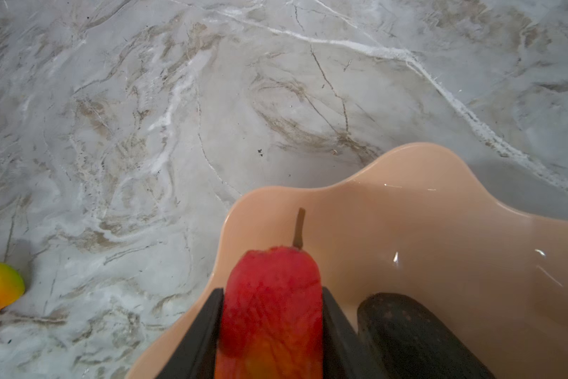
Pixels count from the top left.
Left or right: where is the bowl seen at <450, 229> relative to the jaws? Right
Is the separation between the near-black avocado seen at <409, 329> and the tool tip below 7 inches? Yes
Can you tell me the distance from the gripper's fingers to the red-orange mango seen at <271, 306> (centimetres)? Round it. 2 centimetres
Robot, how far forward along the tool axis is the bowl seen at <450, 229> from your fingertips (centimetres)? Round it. 4 centimetres
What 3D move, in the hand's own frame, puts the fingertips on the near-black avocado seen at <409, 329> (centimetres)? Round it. Right by 7 centimetres, down by 3 centimetres, forward by 1 centimetre
